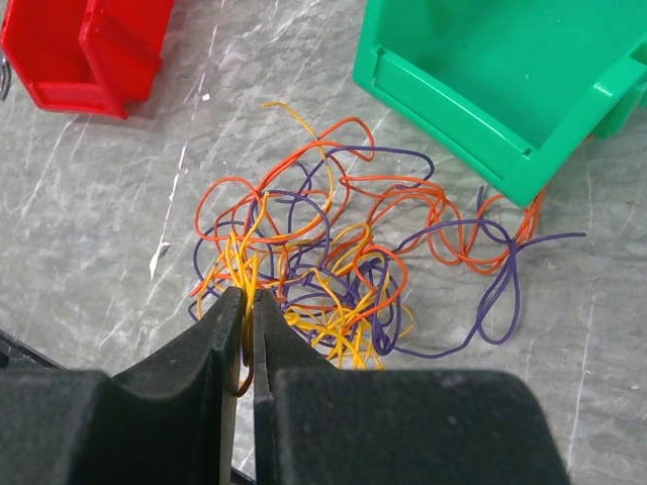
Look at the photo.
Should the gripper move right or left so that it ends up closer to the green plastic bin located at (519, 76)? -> Right.
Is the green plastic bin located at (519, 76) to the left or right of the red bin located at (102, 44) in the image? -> Right.
